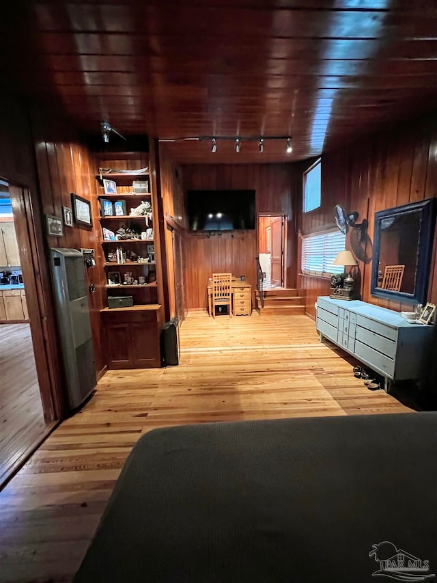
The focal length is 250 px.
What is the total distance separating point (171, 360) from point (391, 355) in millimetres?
2585

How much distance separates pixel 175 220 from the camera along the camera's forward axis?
448 cm

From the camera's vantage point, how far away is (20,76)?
191cm

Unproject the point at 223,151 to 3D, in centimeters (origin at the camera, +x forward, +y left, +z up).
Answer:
(441, -9, 246)

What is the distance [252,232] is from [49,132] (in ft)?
15.4

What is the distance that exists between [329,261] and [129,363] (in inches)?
156

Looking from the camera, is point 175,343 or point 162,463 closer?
point 162,463

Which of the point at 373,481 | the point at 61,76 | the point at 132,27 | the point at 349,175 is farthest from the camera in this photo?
the point at 349,175

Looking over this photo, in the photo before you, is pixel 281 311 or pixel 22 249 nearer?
pixel 22 249

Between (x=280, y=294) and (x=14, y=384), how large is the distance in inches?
209

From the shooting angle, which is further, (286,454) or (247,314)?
(247,314)

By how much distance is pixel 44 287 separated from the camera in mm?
2262

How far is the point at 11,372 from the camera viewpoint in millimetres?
3309

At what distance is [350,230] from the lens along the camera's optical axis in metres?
3.99

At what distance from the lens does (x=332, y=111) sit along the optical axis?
2773 mm

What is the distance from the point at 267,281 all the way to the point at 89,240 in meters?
6.37

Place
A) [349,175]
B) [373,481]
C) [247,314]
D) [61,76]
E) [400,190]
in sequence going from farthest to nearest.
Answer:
1. [247,314]
2. [349,175]
3. [400,190]
4. [61,76]
5. [373,481]

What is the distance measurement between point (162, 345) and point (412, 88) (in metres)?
3.80

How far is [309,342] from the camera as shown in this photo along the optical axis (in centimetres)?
416

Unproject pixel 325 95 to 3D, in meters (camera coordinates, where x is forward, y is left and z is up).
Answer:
(2.42, -1.03, 1.89)

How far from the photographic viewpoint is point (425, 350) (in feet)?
8.20

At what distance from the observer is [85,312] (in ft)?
8.79

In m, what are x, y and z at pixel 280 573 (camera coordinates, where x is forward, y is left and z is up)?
(0.66, -0.16, -0.74)
